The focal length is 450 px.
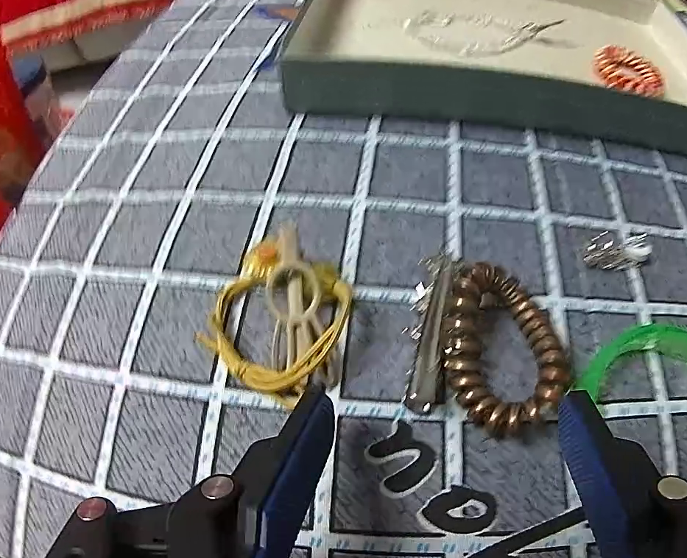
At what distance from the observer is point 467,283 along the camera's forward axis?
151mm

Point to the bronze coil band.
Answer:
(504, 349)

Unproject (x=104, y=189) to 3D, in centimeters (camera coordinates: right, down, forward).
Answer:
(-12.3, -4.4, 20.5)

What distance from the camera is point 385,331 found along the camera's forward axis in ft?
0.509

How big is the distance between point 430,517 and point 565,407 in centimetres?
5.4

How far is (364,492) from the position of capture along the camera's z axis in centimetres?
12.6

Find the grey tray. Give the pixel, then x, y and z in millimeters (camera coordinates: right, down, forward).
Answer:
[515,102], at (80, -87, 198)

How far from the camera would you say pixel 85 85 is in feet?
4.105

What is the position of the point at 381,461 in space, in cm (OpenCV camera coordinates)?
(1.0, 5.6, 13.1)

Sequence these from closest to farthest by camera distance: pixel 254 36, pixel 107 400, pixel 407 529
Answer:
pixel 407 529
pixel 107 400
pixel 254 36

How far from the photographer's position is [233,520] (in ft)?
0.248

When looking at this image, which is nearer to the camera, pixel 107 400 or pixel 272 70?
pixel 107 400

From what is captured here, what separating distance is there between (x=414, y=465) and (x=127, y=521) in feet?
0.284

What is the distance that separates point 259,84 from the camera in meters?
0.242

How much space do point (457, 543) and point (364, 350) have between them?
70 mm

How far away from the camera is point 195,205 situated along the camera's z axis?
0.634ft

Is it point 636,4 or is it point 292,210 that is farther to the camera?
point 636,4

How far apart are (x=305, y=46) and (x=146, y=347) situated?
7.09 inches

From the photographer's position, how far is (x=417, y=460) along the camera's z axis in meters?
0.130
